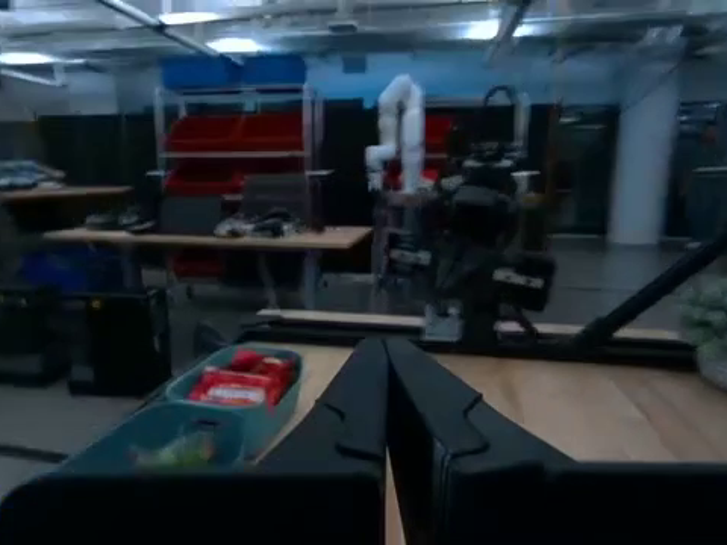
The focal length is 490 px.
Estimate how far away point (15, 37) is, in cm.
431.5
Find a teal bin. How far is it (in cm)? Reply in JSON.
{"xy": [262, 418], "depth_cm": 45.8}
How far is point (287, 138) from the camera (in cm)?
334.5
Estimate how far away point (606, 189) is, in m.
4.637
